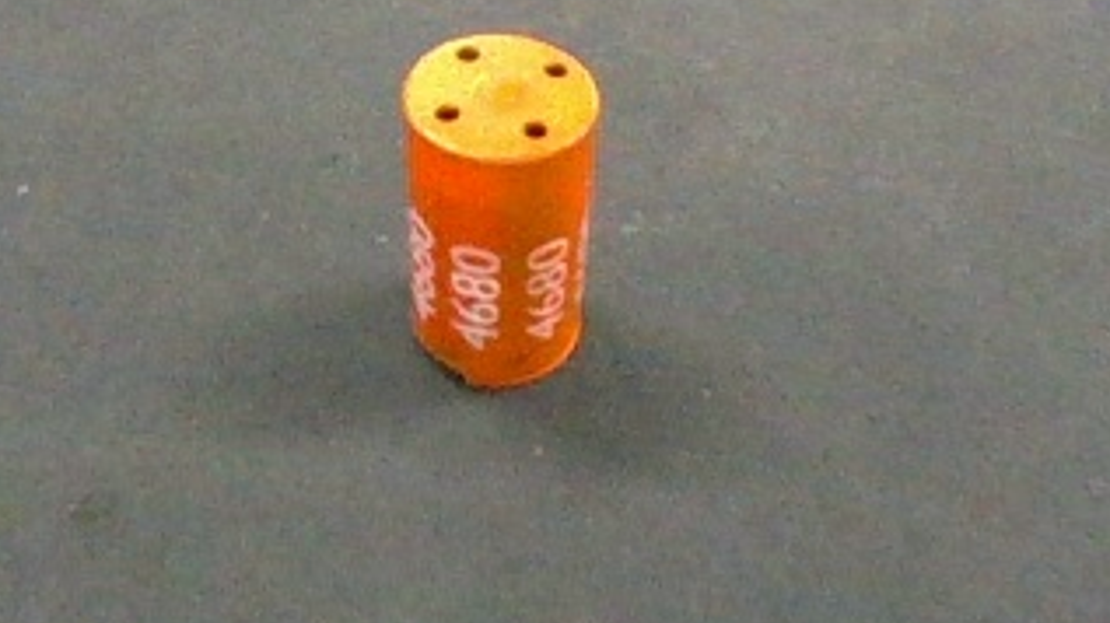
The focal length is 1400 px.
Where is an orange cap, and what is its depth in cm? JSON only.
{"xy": [498, 208], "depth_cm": 31.3}
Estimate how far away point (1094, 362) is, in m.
0.381
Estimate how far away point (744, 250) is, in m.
0.401
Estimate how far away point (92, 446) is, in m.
0.337
